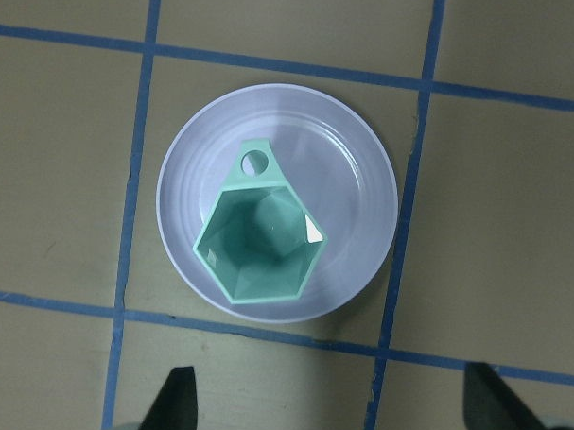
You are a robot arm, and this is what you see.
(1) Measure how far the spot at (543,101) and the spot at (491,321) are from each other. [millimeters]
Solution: ~195 millimeters.
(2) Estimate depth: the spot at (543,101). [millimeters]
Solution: ~370 millimeters.
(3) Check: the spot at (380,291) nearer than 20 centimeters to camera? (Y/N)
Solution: N.
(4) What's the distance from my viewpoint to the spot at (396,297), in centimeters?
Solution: ~38.8 centimeters.
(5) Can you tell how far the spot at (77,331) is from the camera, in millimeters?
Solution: ~407 millimeters.
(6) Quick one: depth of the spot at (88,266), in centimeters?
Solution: ~40.2 centimeters.
